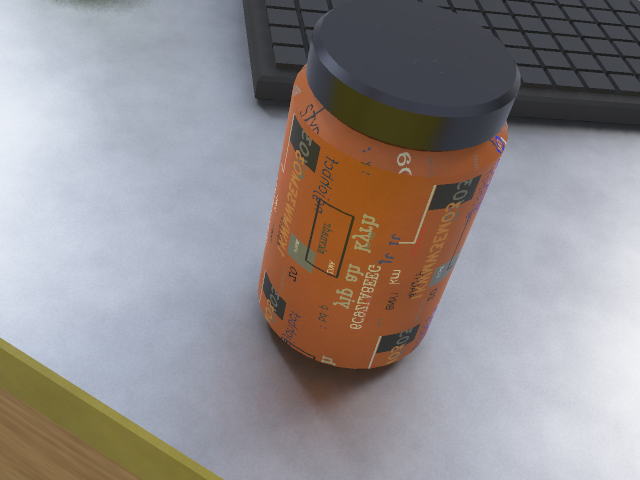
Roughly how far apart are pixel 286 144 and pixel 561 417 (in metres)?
0.141

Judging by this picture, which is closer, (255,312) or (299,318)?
(299,318)

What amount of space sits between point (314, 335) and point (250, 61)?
0.636 feet

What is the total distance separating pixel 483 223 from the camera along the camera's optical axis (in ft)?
1.150

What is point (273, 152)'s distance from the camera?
1.184 feet

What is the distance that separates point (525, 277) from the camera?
1.083 feet

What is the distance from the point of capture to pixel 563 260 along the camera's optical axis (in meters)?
0.342

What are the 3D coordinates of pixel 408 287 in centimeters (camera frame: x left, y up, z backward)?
(-2.8, -1.5, -24.6)

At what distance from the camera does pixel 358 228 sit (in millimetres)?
227

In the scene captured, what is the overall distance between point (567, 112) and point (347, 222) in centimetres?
23.7

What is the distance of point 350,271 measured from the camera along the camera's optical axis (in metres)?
0.240

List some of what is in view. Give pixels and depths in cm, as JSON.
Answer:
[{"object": "jar", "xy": [381, 176], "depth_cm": 21.3}]

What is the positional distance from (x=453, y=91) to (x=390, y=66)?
0.018 metres

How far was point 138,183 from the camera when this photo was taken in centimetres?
33.0

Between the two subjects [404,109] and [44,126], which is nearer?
[404,109]

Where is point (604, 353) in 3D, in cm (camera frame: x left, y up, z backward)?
(-11.2, -4.5, -30.7)

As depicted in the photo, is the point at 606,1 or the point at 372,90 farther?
the point at 606,1

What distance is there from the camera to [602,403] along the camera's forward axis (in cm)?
28.8
